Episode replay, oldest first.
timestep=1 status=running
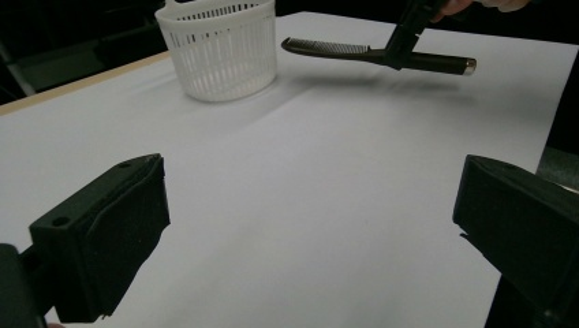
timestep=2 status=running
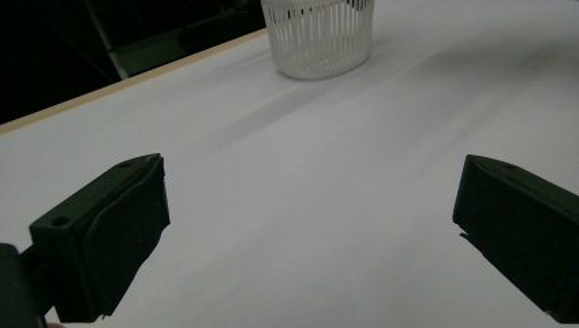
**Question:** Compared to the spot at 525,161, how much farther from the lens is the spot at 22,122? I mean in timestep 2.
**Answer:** The front-to-back separation from the spot at 525,161 back to the spot at 22,122 is 0.17 metres.

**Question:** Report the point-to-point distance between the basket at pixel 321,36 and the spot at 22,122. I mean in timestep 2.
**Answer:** The estimated distance from the spot at 22,122 to the basket at pixel 321,36 is 0.40 metres.

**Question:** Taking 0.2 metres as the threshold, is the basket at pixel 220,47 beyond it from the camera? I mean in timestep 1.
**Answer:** yes

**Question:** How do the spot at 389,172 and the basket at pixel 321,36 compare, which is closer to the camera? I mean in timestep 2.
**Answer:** Of the two, the spot at 389,172 and the basket at pixel 321,36, the one nearest the camera is the spot at 389,172.

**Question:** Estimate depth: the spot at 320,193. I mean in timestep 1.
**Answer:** The range from the camera to the spot at 320,193 is 0.23 metres.

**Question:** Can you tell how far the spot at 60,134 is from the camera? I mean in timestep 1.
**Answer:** Relative to the camera, the spot at 60,134 sits at a depth of 0.32 metres.

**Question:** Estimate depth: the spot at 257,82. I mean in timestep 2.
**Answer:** From the lens, the spot at 257,82 is about 0.37 metres away.

